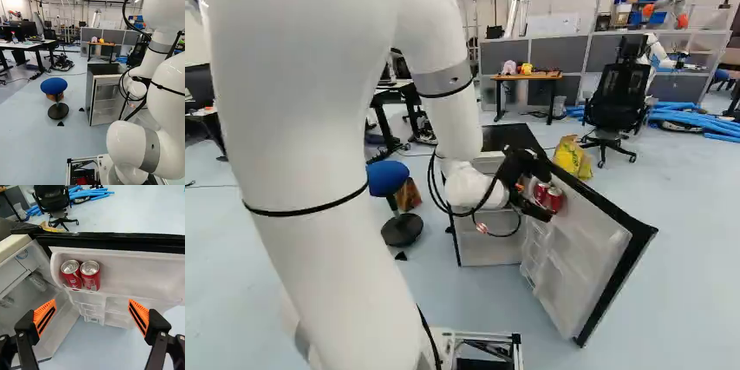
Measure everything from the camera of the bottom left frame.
[request] width of the soda can at (90,276)? Tell me briefly.
[reply] 5.3 cm
[request] Can you estimate how long the soda can at (90,276) is? Answer in a sentence.
[reply] That's around 9.3 cm.
[request] How far from the camera would you say the door shelf at (141,275) is? Tell me briefly.
[reply] Maybe 27.1 cm.
